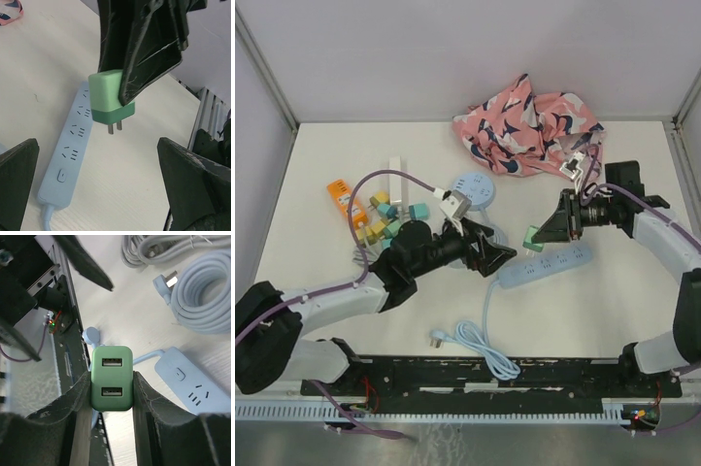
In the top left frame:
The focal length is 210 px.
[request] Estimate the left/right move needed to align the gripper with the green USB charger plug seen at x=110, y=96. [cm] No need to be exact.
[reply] Right: 1 cm
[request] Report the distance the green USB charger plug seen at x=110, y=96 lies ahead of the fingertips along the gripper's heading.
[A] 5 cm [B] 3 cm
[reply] A
